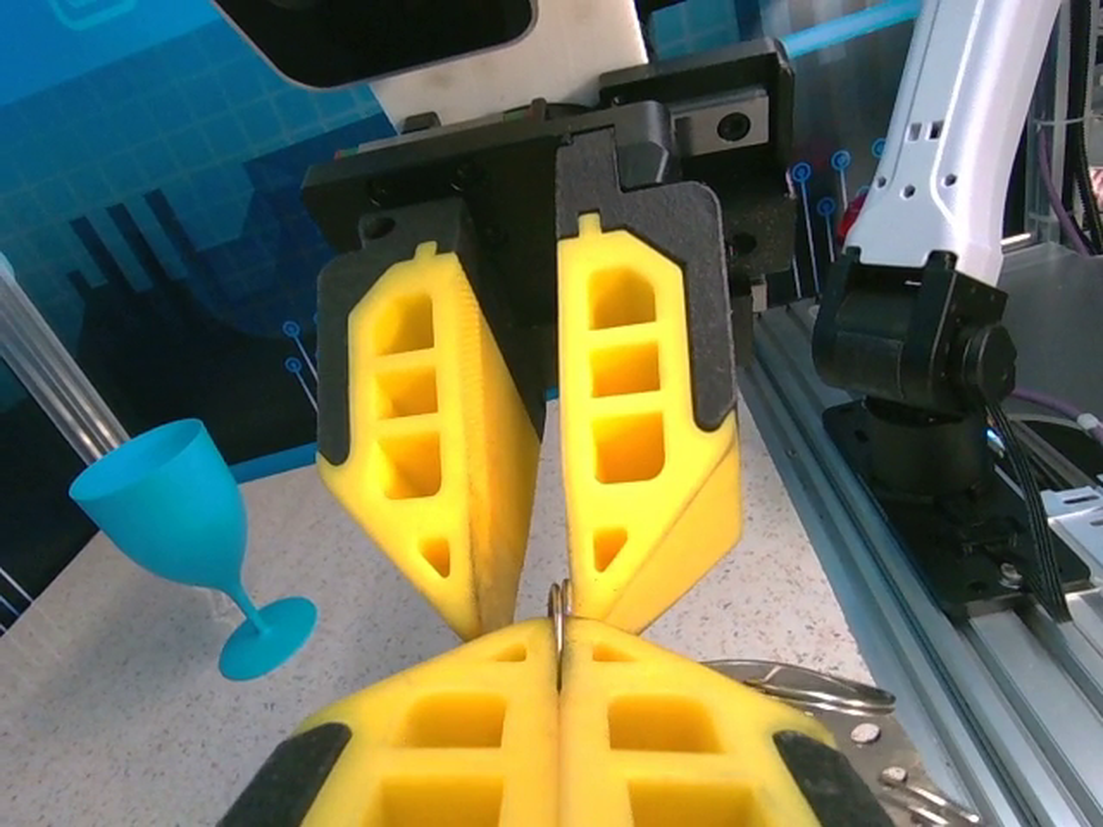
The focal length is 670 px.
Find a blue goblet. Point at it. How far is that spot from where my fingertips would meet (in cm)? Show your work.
Where the fingertips would meet: pixel (560, 659), depth ≈ 9.3 cm
Blue goblet: pixel (162, 495), depth ≈ 38.8 cm
Ahead = object depth - fingertip depth = 38.8 - 9.3 = 29.5 cm
Right of the fingertips ≈ -22.8 cm
Down from the fingertips ≈ 1.4 cm
Straight-line distance = √(ahead² + right² + down²) = √(29.5² + (-22.8)² + 1.4²) = 37.3 cm
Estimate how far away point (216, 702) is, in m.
0.45
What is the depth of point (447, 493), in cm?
10.1
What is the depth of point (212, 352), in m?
0.72
